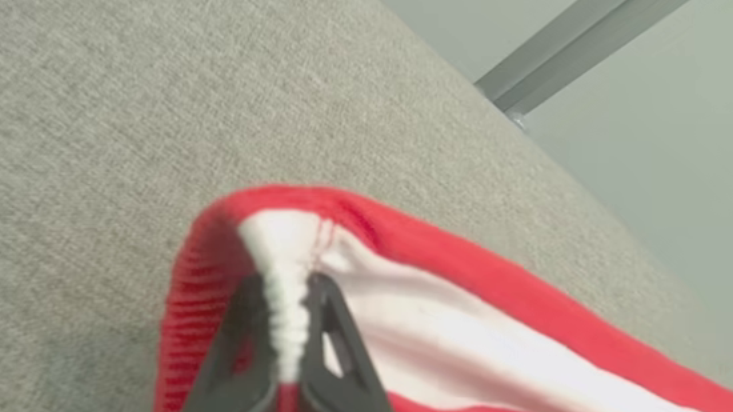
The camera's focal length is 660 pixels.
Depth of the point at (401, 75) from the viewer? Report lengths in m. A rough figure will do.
Around 0.28 meters.
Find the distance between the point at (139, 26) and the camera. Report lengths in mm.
Around 179 millimeters.
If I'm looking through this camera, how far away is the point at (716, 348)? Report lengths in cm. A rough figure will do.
Around 37 centimeters.
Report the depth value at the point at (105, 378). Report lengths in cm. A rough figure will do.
Around 12 centimeters.
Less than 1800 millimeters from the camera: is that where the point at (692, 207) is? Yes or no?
Yes.
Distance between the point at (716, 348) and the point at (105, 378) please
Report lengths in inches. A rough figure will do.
Around 14 inches.
